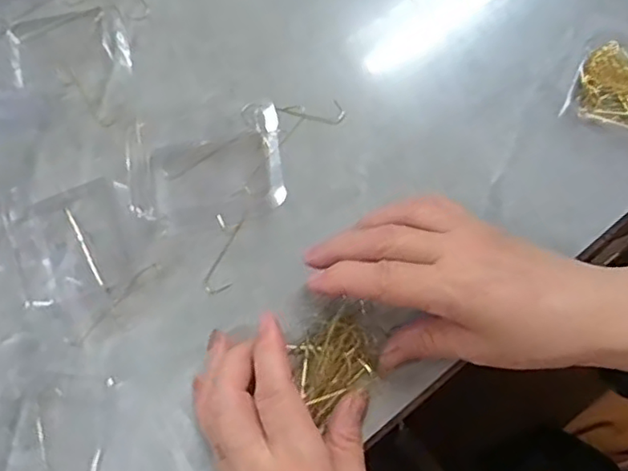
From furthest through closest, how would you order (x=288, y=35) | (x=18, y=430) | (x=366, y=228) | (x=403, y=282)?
(x=288, y=35) → (x=18, y=430) → (x=366, y=228) → (x=403, y=282)

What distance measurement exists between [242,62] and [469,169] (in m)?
0.164

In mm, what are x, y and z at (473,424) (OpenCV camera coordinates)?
(144, 168, 568)

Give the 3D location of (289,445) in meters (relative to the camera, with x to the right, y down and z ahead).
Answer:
(-0.009, 0.096, 0.303)

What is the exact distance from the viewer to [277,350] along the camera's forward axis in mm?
322

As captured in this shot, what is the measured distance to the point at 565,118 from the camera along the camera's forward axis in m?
0.376

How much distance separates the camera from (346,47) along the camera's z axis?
408 mm

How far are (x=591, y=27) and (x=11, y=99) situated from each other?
0.378m

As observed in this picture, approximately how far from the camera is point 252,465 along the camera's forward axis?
12.12 inches

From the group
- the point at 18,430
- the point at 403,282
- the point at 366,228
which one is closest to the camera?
the point at 403,282

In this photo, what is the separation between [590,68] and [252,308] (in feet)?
0.827

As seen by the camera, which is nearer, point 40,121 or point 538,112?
point 538,112

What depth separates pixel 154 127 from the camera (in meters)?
0.412

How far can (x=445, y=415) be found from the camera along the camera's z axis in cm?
57.8

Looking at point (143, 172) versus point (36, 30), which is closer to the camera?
point (143, 172)

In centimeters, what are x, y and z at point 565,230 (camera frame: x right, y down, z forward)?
(14.9, -0.3, 36.1)

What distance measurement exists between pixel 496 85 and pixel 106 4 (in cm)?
26.9

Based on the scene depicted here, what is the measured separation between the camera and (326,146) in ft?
1.301

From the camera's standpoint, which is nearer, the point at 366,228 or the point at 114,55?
the point at 366,228

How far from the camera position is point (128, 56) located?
43.0 centimetres

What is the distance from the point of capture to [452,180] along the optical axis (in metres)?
0.378

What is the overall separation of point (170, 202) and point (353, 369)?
0.485ft

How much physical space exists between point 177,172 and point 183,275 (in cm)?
6.4
